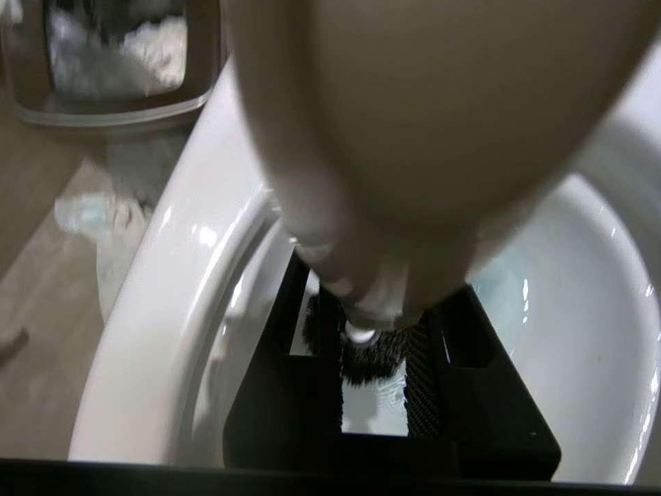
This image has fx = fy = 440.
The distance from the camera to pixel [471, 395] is 7.9 centimetres.
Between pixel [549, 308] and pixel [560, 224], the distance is 7.0 centimetres.
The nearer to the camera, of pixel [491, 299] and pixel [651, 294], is pixel [651, 294].
